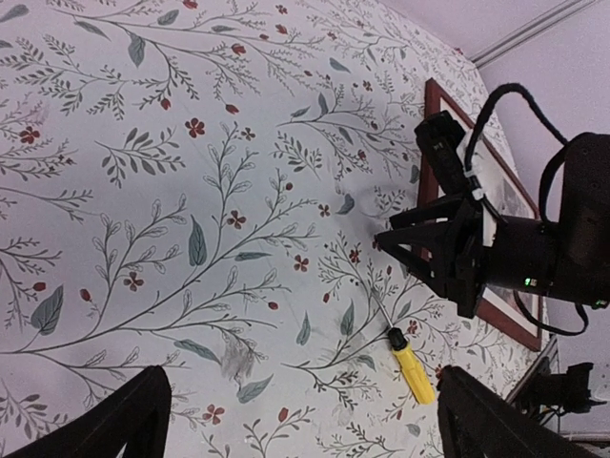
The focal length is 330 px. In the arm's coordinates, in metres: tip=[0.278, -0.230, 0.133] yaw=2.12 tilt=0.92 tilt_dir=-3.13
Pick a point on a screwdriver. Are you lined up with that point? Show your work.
Screwdriver: at (414, 372)
Where the gripper would land if it went straight down: (194, 353)
Gap right in the picture ≈ 0.201 m
Gap up in the picture ≈ -0.029 m
Picture right, in the arm's axes = (cos(yaw), sin(yaw)) = (cos(2.12), sin(2.12)) = (-0.522, 0.853)
Picture up, in the arm's axes = (-sin(yaw), cos(yaw)) = (-0.853, -0.522)
Move = gap right × picture right + gap up × picture up = 0.201 × (-0.522, 0.853) + (-0.029) × (-0.853, -0.522) = (-0.080, 0.187) m
New position = tip + move = (0.278, -0.230) + (-0.080, 0.187) = (0.198, -0.043) m
Distance to move = √((-0.080)² + 0.187²) = 0.203 m
Lined up (within 0.02 m)? 0.203 ≥ 0.02, so no
